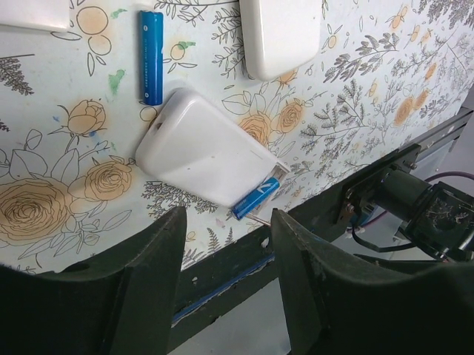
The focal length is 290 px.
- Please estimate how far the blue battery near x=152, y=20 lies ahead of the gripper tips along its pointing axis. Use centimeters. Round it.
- 6 centimeters
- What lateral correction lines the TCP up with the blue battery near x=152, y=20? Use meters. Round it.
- 0.03 meters left
